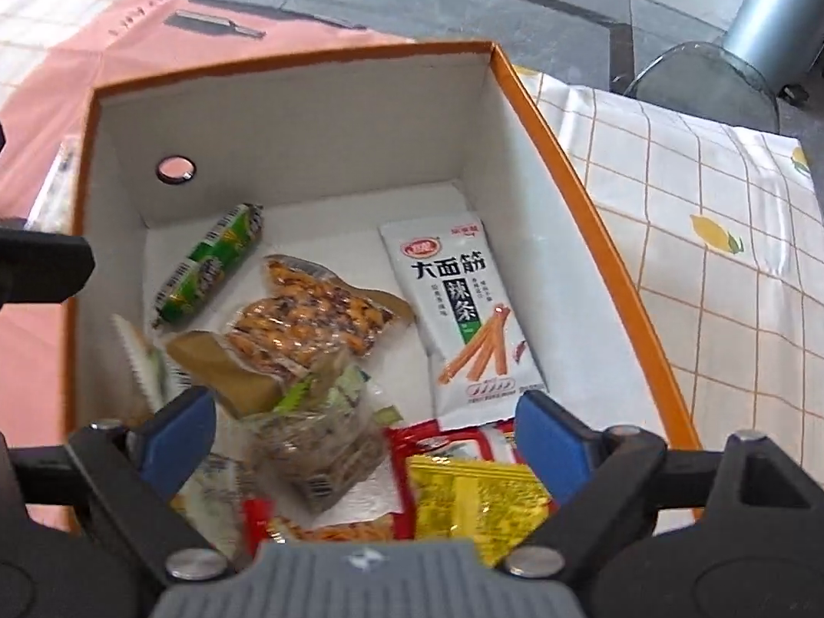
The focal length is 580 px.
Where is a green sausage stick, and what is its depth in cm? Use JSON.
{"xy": [209, 265], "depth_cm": 31.4}
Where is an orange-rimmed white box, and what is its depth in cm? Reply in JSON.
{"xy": [600, 240], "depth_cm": 22.8}
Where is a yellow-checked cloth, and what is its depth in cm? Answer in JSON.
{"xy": [722, 221], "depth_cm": 39.2}
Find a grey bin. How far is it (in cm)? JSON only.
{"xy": [787, 10], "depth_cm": 102.5}
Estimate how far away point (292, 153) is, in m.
0.320
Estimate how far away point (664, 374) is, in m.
0.193
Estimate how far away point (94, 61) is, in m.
0.437
